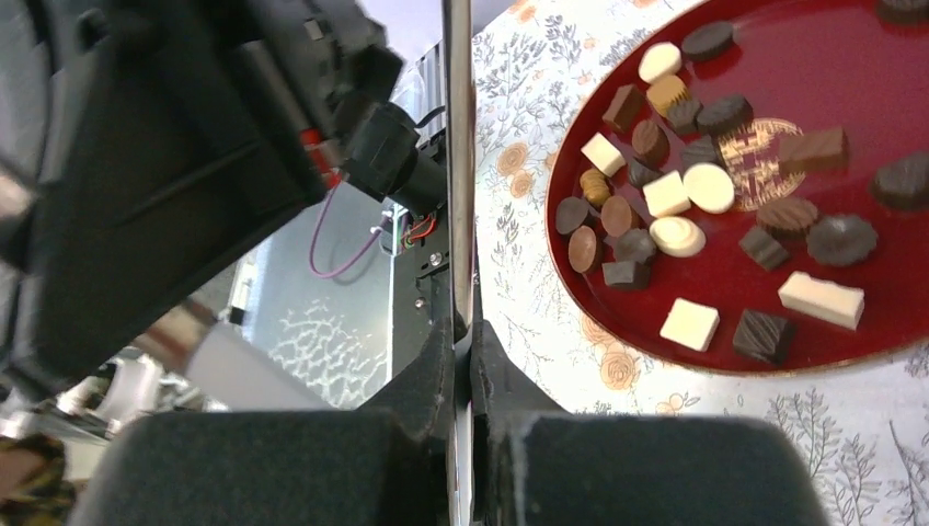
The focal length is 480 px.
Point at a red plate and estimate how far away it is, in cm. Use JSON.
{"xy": [824, 66], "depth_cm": 31.4}
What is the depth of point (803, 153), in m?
0.289
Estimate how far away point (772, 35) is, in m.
0.348
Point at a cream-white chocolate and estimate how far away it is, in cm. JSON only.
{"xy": [830, 301], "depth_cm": 24.7}
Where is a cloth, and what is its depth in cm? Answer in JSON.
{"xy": [849, 411], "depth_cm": 24.4}
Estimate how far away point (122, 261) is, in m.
0.109
